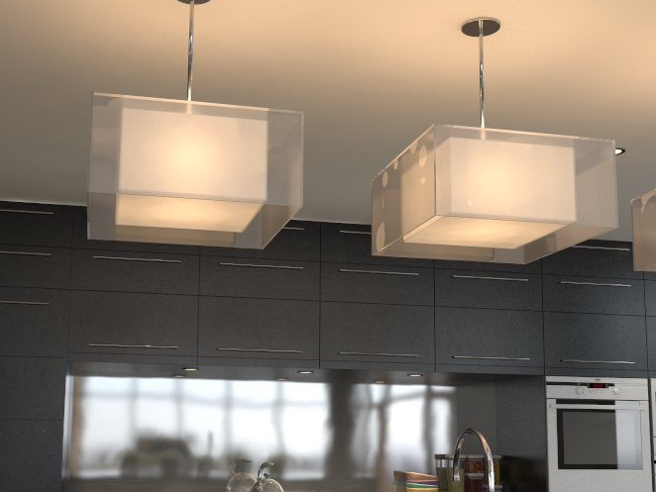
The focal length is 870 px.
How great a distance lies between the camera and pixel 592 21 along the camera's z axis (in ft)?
9.20

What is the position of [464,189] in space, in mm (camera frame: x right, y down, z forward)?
(364, -149, 2390)

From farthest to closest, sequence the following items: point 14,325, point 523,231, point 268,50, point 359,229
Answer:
point 359,229 > point 14,325 > point 268,50 > point 523,231

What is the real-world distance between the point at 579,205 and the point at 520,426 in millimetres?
3486

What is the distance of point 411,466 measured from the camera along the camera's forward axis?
5792mm

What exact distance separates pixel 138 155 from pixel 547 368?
386cm

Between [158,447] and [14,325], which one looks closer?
[14,325]

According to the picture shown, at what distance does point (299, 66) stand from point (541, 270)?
2951mm

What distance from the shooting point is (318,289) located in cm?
516

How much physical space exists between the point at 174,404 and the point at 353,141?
7.94 feet

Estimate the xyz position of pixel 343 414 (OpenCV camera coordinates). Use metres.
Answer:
(0.10, 1.12, 5.75)

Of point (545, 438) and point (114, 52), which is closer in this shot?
point (114, 52)

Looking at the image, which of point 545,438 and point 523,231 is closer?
point 523,231

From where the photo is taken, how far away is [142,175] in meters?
2.17

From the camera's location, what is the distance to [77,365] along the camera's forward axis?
16.5 ft

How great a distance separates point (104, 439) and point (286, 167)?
3.59 meters

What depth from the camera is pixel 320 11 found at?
107 inches

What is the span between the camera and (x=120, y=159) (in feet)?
7.09

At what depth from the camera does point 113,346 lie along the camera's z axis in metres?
4.78

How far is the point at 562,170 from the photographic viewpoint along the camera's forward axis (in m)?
2.48

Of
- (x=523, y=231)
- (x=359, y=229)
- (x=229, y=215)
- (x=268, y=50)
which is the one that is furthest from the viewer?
(x=359, y=229)

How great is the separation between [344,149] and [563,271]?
2.22m

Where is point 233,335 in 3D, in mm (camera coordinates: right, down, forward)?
(-542, 511, 4967)
